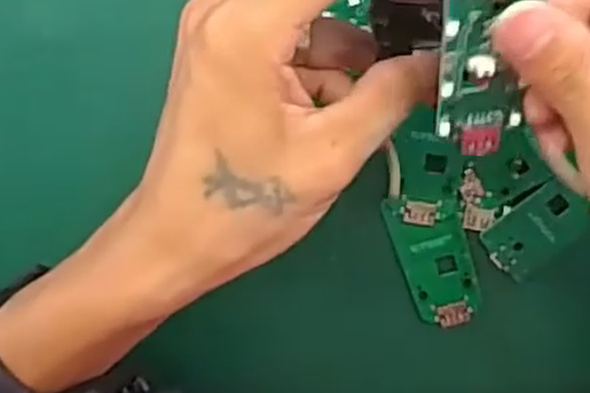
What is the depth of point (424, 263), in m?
0.356
